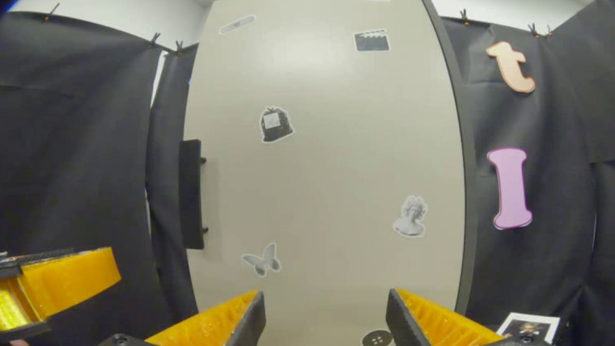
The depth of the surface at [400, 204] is 11.3 inches.
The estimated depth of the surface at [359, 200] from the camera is 11.7 inches.
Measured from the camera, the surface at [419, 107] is 11.4 inches away.
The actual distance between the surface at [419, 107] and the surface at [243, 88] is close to 9.4 inches.
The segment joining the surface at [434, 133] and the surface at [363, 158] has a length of 3.7 inches.
